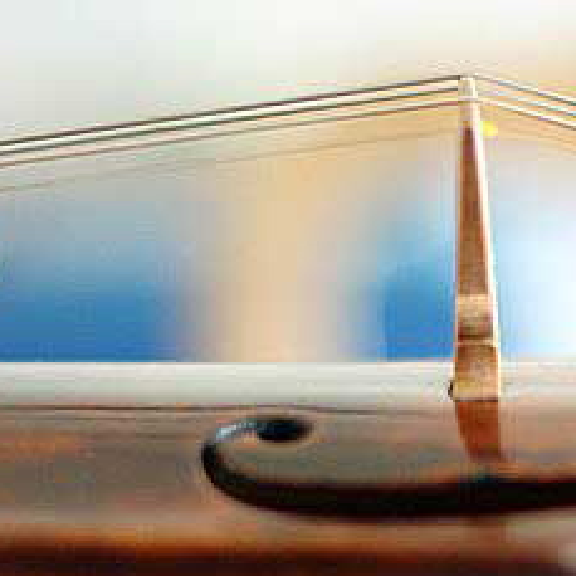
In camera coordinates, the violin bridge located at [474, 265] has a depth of 320 mm.
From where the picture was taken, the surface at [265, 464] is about 285 mm away.
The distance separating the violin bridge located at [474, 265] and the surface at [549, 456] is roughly 42 mm.
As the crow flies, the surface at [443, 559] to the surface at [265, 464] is 25 mm.
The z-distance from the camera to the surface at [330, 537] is 272 mm.
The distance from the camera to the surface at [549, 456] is 284 mm.
